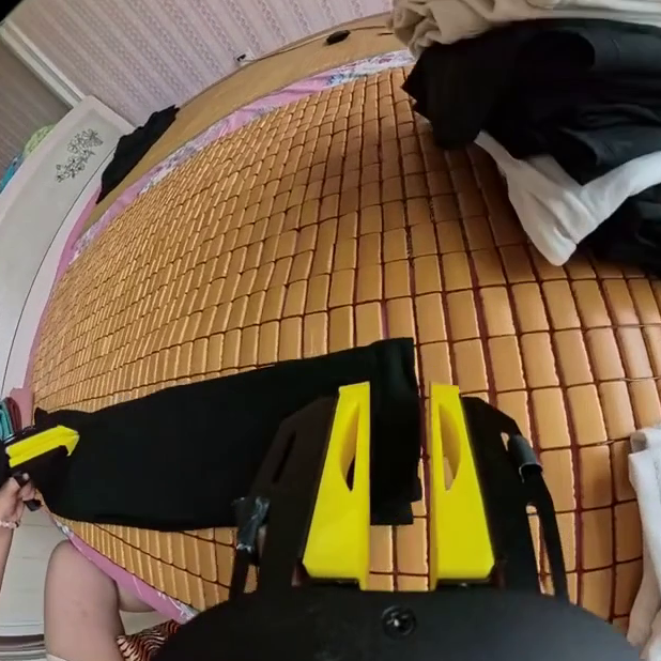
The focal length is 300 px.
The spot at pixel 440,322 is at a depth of 21.2 centimeters.
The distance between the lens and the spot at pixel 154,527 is 26.8 centimeters.
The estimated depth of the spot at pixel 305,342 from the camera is 26.0 centimeters.
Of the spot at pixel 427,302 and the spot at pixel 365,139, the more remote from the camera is the spot at pixel 365,139.
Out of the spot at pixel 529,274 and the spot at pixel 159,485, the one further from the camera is the spot at pixel 159,485.
